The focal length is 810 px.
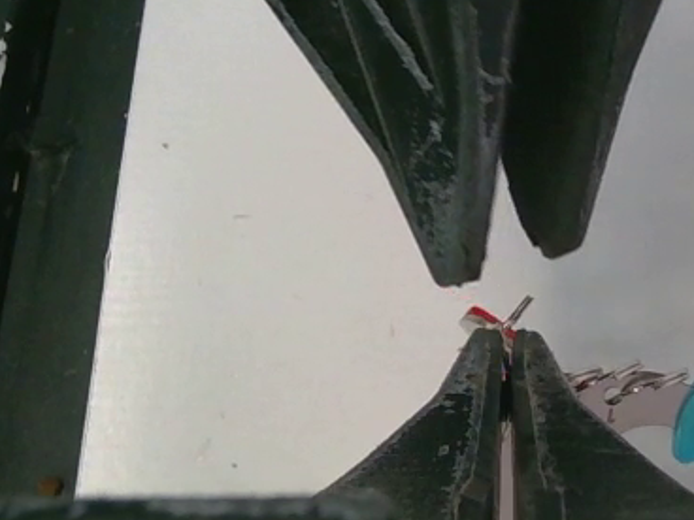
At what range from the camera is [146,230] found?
28.0 centimetres

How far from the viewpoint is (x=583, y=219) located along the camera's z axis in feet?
0.524

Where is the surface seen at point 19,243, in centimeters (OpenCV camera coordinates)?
(-10.5, -0.5, 29.5)

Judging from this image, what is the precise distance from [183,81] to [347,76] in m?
0.151

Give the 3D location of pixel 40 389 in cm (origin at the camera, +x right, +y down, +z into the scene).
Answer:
(-9.3, 4.0, 27.7)

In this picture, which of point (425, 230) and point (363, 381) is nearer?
point (425, 230)

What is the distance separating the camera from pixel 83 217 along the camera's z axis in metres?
0.296

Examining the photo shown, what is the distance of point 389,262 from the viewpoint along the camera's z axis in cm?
27.6

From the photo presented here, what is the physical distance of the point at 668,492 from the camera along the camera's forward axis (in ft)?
0.251

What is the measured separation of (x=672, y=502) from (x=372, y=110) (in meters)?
0.105

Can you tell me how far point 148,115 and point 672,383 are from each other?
20.3 cm

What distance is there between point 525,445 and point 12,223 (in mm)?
241

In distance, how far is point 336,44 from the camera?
0.162 m

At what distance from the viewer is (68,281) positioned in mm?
288

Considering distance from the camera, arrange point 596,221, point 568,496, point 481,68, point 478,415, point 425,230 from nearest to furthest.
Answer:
point 568,496
point 478,415
point 481,68
point 425,230
point 596,221

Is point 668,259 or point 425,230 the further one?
point 668,259

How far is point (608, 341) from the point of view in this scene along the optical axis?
267 millimetres

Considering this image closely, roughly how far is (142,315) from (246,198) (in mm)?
50

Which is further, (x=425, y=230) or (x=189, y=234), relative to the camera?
(x=189, y=234)

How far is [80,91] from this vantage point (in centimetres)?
31.4

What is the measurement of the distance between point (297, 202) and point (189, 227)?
0.115 ft

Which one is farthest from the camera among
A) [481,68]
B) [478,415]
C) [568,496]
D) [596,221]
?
[596,221]

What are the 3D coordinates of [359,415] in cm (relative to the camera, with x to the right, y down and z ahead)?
(0.5, 4.9, 25.8)
